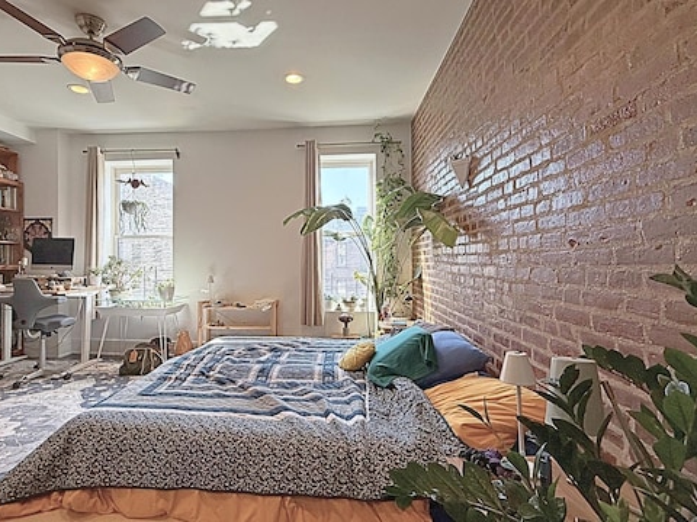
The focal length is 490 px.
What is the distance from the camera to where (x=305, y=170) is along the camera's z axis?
17.9ft

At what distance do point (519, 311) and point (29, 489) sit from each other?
2.07 meters

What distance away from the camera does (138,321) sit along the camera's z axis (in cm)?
556

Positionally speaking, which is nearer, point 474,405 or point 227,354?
point 474,405

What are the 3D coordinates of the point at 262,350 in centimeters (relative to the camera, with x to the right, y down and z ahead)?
(-57, 59, 321)

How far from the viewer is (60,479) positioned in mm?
1723

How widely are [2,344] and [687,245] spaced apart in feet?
19.8

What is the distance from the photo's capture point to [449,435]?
181cm

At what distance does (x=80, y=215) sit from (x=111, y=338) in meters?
1.50

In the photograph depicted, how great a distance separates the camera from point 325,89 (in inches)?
169

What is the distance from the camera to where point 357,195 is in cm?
565

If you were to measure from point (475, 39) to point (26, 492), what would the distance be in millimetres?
3086

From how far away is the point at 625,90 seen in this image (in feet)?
4.73

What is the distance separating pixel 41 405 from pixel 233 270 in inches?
93.7

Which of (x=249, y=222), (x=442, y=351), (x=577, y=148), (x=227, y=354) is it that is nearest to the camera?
(x=577, y=148)

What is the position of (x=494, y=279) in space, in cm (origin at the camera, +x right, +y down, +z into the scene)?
(74, 9, 260)

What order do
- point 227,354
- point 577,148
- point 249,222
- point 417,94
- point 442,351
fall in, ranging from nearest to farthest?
point 577,148, point 442,351, point 227,354, point 417,94, point 249,222

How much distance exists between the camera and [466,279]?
316 centimetres

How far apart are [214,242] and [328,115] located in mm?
1916

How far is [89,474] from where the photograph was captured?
1721 millimetres

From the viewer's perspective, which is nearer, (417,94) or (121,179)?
(417,94)

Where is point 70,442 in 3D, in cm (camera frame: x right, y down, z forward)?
(-104, 68, 177)

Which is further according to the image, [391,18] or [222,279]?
[222,279]
